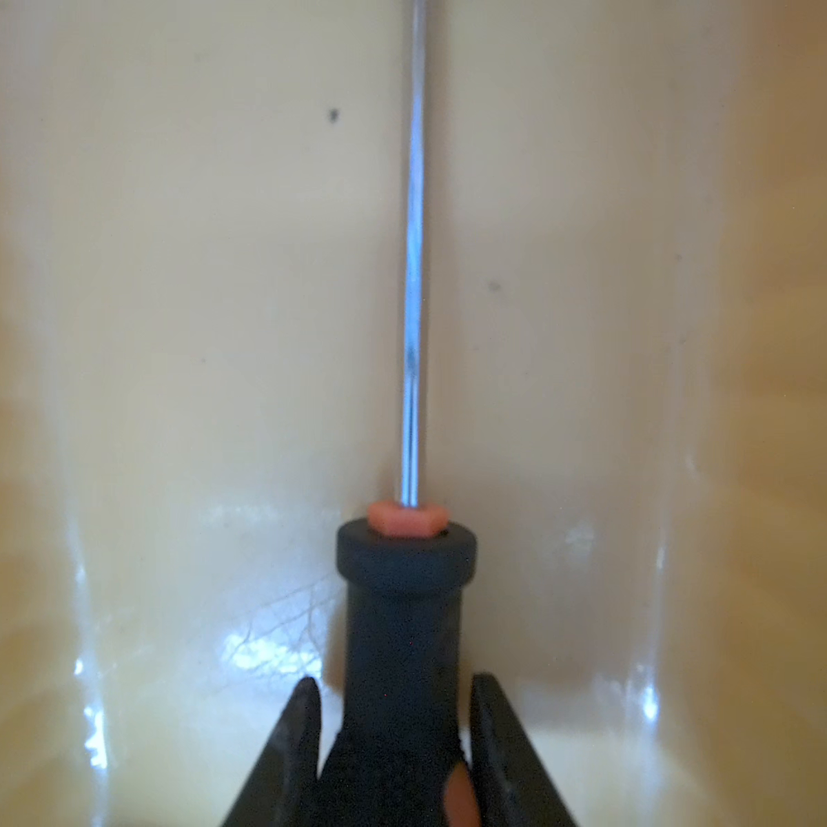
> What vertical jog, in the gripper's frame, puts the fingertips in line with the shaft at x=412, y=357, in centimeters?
6 cm up.
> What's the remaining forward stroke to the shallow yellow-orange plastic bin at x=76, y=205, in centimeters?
4 cm.
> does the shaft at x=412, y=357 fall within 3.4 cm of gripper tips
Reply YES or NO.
NO.
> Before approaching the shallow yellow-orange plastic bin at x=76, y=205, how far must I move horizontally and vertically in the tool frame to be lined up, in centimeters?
7 cm left / 8 cm up.
